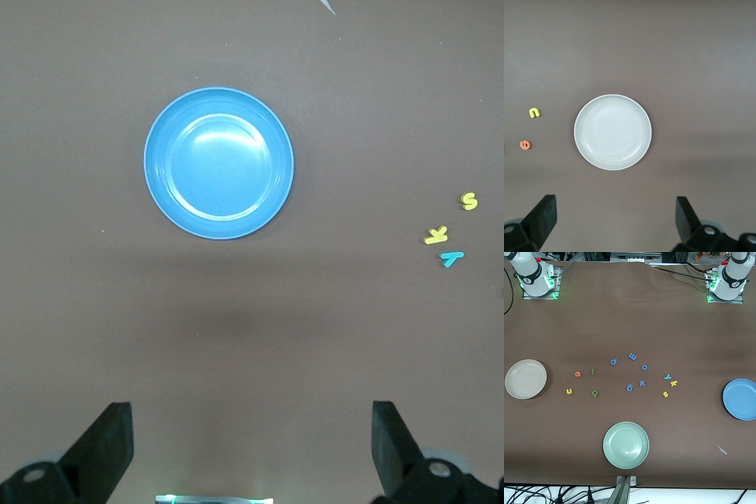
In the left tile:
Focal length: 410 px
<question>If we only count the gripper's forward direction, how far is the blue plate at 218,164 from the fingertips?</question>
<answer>Roughly 15.9 inches ahead of the tips.</answer>
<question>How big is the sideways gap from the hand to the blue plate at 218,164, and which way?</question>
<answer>It's 2.9 inches to the left.</answer>
